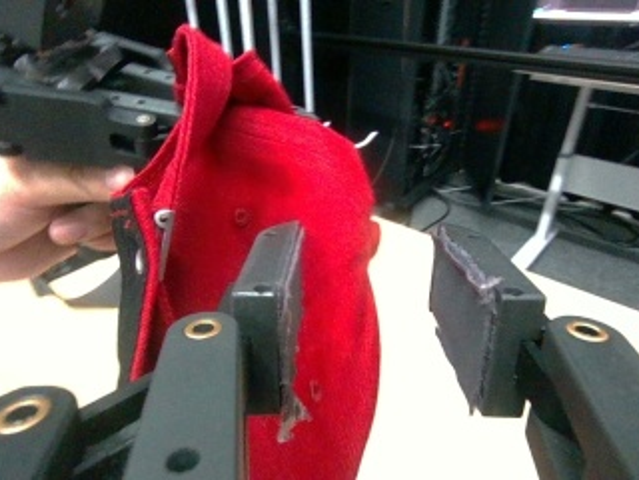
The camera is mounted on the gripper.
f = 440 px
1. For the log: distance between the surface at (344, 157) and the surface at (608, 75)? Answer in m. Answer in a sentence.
The actual distance between the surface at (344, 157) and the surface at (608, 75) is close to 1.08 m.
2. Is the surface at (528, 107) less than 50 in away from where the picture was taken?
nope
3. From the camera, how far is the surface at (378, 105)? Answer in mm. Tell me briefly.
The surface at (378, 105) sits 1720 mm from the camera.
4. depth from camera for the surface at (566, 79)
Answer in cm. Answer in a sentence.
The camera is separated from the surface at (566, 79) by 112 cm.
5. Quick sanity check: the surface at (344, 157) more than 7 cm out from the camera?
yep
